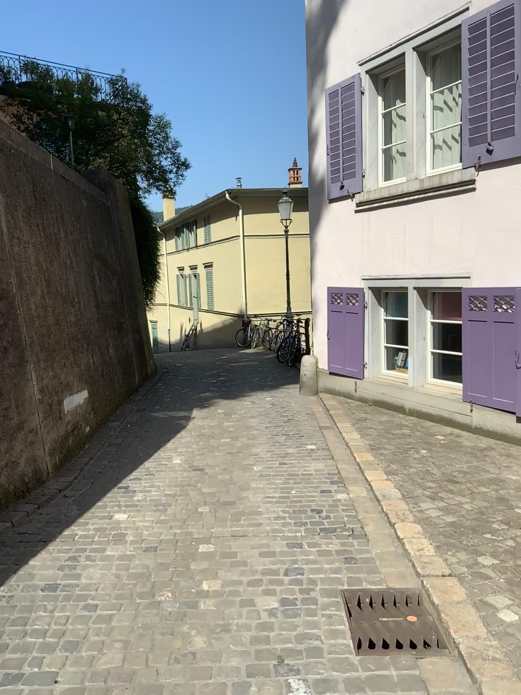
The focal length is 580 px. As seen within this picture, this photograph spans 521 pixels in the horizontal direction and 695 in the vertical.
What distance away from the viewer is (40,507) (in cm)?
396

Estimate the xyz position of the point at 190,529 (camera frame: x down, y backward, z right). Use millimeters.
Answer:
(1120, -3541, -436)

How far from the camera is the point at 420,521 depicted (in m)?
3.46

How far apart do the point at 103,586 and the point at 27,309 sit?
2.42 m

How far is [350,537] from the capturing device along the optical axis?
3.37 metres

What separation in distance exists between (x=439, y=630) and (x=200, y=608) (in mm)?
1033

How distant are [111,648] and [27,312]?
2876 millimetres

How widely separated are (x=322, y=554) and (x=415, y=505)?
2.80 ft

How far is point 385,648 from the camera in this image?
231 centimetres

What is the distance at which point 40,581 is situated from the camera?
9.63 ft

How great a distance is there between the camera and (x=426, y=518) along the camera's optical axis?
350cm

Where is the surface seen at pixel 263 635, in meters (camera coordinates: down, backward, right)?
(1.20, -2.40, 0.01)

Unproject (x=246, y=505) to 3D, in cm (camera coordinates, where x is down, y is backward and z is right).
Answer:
(108, -394, -10)

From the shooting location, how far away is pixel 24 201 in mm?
4805

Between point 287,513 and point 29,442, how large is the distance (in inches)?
76.2

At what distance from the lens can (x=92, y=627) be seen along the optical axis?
2.49 m

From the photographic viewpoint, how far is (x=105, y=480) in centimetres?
457
